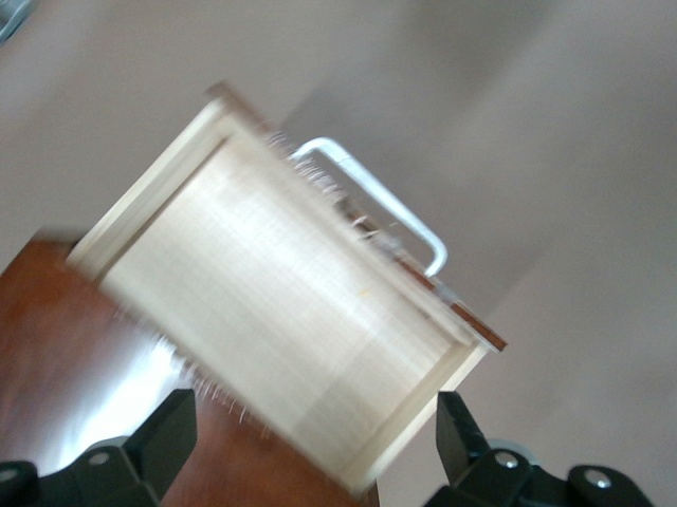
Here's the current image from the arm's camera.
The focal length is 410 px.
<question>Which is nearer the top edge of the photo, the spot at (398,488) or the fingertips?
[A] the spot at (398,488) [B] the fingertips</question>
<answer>[B]</answer>
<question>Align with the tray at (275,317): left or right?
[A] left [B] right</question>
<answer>[A]</answer>
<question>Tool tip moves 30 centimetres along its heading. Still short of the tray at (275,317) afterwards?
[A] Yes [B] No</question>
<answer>[B]</answer>
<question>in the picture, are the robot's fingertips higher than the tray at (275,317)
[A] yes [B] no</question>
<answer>[B]</answer>
